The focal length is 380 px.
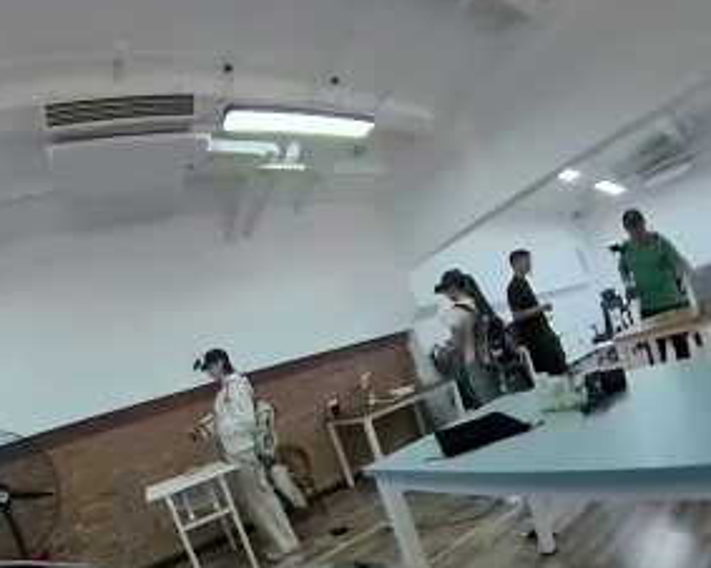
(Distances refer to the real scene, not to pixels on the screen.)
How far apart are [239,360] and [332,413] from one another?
3.488 feet

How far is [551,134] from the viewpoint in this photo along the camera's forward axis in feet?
9.671

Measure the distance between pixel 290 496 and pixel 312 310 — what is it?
1887 millimetres

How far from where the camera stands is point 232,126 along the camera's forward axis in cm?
244.8

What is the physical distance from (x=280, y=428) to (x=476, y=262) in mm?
3550

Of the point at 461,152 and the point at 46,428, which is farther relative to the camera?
the point at 461,152

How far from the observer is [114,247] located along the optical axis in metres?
3.211

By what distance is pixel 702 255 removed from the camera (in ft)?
16.420

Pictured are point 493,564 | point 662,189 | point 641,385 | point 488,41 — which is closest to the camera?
point 641,385

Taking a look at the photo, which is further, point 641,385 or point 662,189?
point 662,189

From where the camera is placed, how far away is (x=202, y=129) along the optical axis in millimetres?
2607

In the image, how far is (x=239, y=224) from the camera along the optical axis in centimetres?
356.2

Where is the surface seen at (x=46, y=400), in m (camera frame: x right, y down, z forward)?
(-2.509, 0.801, 2.463)

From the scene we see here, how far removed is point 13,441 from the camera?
220.3 centimetres

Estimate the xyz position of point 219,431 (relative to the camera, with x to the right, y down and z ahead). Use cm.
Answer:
(-94.7, 97.8, 238.4)

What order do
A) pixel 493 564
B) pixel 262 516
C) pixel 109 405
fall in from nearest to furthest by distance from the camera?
pixel 493 564 → pixel 262 516 → pixel 109 405

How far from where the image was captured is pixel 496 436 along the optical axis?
898 millimetres

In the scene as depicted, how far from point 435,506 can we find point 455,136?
334.0 cm

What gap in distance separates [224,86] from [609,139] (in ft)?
9.256

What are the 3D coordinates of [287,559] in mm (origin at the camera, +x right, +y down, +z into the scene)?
(-455, 1753, 2007)

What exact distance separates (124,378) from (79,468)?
84.2cm

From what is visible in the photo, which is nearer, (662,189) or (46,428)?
(46,428)

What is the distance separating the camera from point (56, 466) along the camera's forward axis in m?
2.327
